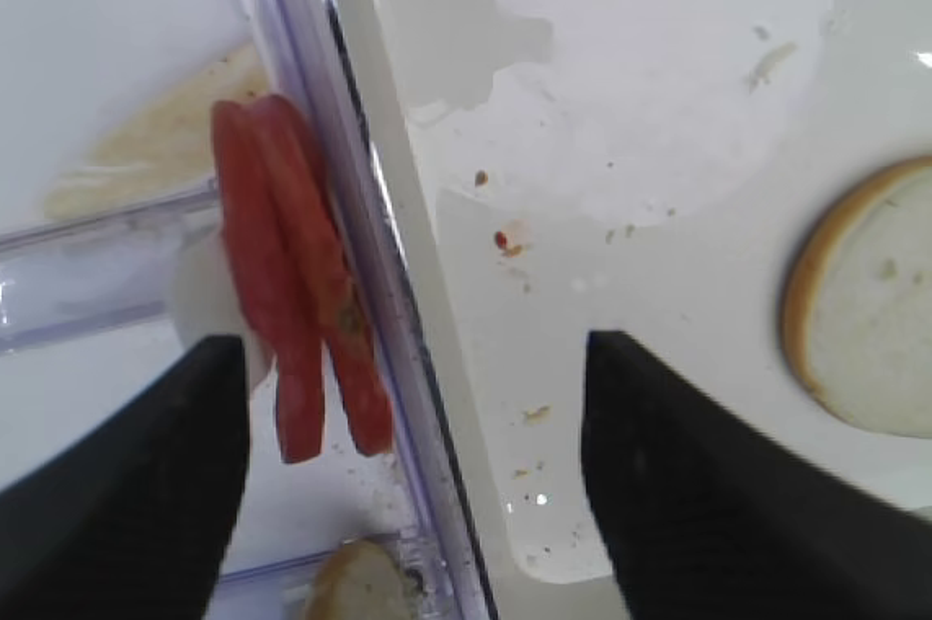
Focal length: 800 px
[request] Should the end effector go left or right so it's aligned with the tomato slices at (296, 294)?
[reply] The answer is left.
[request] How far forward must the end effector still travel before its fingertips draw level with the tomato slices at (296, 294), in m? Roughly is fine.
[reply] 0.06 m.
